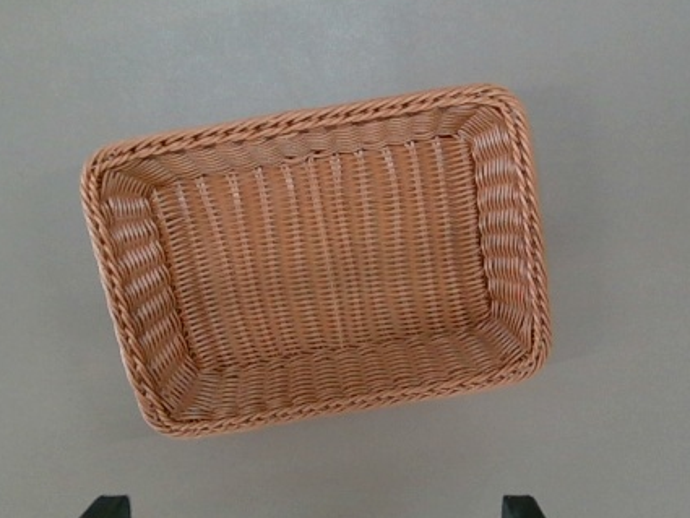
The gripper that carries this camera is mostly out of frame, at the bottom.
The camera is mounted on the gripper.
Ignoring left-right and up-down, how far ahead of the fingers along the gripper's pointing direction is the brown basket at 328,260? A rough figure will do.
15 inches
